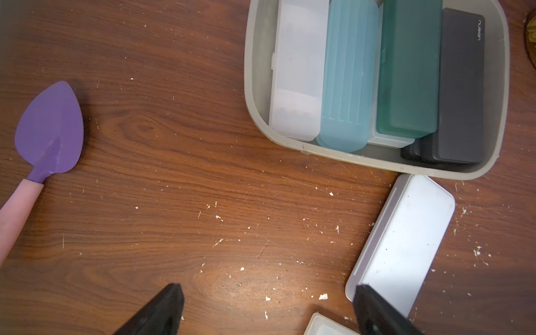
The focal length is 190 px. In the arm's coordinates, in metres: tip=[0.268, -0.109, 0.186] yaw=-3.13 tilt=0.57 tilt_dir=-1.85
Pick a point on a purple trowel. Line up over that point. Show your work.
Purple trowel: at (49, 134)
Where the gripper would land: (245, 225)
Offset right in the image ≈ -0.240 m
Offset up in the image ≈ 0.112 m
Image right, in the arm's axes = (cos(yaw), sin(yaw)) = (cos(-3.13), sin(-3.13)) = (-1.000, -0.012)
Image up, in the arm's axes = (-sin(yaw), cos(yaw)) = (0.012, -1.000)
Move = offset right · image right + offset up · image up = -0.240 · (-1.000, -0.012) + 0.112 · (0.012, -1.000) = (0.241, -0.109) m
Goal = tip + move = (0.268, -0.109) + (0.241, -0.109) = (0.509, -0.218) m
Length of the move = √(0.241² + (-0.109)²) = 0.265 m
Lined up already (within 0.02 m)? 0.265 ≥ 0.02, so no
